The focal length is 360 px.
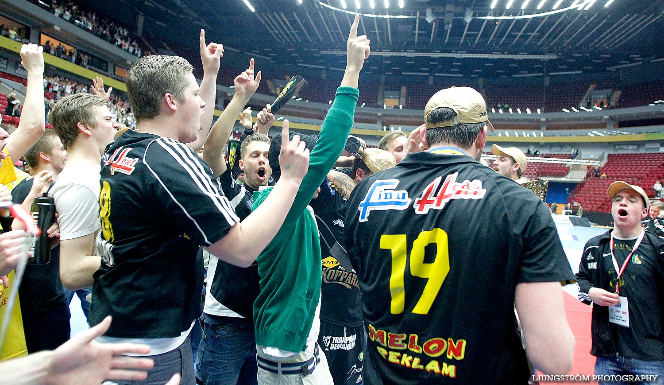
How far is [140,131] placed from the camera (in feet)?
4.76

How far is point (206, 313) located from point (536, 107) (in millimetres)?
32732

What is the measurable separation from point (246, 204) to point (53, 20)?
68.2 ft

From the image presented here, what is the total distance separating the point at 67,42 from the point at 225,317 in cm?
2306

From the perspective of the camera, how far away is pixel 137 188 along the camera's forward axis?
1219 millimetres

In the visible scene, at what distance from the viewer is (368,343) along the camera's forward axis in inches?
60.0

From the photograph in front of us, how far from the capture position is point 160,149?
1242mm

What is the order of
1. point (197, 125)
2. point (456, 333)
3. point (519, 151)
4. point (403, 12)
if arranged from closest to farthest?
point (456, 333), point (197, 125), point (519, 151), point (403, 12)

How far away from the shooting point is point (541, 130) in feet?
96.2

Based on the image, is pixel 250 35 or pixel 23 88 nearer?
pixel 23 88

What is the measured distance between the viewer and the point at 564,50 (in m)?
23.0

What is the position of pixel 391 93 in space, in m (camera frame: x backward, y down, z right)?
(-31.92, -8.72, 5.20)

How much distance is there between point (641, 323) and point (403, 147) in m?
2.12

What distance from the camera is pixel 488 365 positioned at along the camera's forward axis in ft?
4.03

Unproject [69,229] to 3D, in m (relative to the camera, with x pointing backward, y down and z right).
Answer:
(-1.55, 0.16, -1.12)

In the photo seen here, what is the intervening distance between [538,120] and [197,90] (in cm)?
3334

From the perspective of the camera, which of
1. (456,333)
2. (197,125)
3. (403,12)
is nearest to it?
(456,333)

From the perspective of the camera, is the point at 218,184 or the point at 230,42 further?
the point at 230,42

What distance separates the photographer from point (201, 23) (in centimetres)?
2481

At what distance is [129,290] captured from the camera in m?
1.26

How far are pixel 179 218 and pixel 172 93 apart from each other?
1.78ft

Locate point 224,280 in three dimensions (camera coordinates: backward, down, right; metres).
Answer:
(-1.96, 0.47, -0.58)

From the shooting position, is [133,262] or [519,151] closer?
[133,262]
